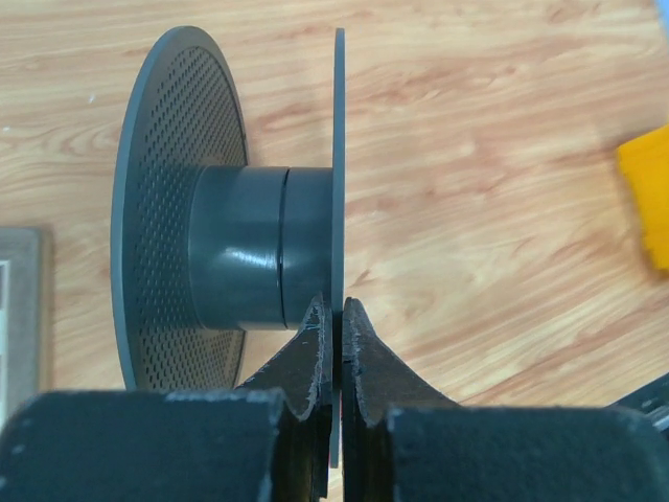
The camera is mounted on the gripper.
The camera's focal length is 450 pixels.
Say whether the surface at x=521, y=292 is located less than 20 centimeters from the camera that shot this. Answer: nope
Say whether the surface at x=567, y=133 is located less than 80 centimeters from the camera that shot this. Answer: yep
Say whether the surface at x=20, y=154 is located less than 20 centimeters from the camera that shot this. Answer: nope
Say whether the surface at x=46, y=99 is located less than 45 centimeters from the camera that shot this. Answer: yep
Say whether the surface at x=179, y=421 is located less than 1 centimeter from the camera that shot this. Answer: nope
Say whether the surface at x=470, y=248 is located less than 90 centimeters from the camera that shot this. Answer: yep
